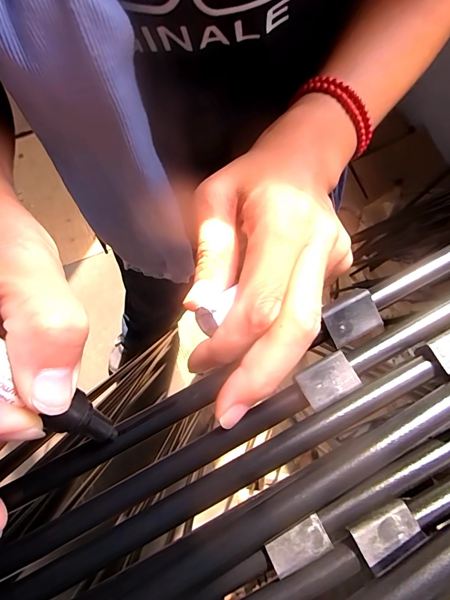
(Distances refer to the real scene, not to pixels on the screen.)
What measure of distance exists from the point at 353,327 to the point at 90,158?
0.166m

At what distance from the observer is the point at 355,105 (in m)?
0.199

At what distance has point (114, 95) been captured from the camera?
0.565 ft

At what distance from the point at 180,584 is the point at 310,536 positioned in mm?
46

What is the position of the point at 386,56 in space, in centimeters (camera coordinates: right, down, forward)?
(10.0, -14.9, 22.1)

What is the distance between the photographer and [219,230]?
153 mm

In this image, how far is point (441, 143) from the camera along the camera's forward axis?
105.6 cm

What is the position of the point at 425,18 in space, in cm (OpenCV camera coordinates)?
(12.2, -17.1, 21.8)

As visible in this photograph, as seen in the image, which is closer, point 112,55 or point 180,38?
point 112,55

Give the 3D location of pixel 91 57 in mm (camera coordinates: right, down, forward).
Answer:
(-57, -103, 154)

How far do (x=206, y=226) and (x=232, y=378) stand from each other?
6.6cm

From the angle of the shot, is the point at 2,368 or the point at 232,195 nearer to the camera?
the point at 2,368

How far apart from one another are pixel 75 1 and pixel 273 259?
12.3 cm

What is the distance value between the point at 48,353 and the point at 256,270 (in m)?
0.072

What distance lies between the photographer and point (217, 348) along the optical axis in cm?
13.3

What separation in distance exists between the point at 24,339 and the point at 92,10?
0.428 ft

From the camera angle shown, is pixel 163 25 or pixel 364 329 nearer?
pixel 364 329

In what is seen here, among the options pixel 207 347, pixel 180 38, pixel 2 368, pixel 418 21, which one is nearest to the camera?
pixel 2 368

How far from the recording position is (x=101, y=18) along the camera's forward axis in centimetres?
14.2

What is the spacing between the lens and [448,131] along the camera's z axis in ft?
3.374

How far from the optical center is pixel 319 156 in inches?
7.51

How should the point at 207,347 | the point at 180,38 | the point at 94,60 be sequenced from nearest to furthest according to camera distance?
the point at 207,347 < the point at 94,60 < the point at 180,38

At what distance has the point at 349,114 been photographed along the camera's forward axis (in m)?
0.201
